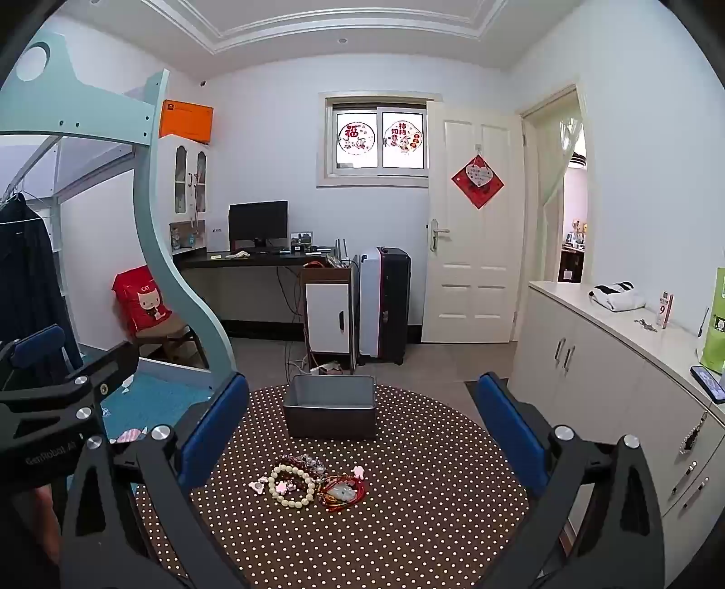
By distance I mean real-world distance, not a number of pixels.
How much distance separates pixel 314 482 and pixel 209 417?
325mm

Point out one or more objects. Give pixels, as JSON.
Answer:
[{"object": "phone", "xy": [709, 384]}, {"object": "bracelet", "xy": [292, 487]}, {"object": "white cabinet", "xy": [611, 362]}]

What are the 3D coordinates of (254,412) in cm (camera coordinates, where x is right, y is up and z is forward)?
(-20.4, -22.0, 47.2)

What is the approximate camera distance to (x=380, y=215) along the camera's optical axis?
219.6 centimetres

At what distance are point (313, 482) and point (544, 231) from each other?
2471 millimetres

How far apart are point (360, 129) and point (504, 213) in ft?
4.647

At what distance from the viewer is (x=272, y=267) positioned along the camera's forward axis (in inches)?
92.72

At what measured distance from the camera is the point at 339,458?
1.237ft

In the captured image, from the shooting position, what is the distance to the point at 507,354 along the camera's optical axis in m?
2.107

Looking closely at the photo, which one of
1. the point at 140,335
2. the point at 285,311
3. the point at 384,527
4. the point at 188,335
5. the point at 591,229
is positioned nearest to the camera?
the point at 384,527

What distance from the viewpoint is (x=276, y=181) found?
214.0 centimetres

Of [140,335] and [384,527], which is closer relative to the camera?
[384,527]

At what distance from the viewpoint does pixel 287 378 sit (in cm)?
178.7

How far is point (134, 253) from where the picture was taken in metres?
1.558

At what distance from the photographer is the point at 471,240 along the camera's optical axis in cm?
209.3

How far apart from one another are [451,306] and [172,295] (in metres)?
2.009

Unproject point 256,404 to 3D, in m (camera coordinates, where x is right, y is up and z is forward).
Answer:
(-0.209, -0.213, 0.497)

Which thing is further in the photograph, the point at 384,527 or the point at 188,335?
the point at 188,335
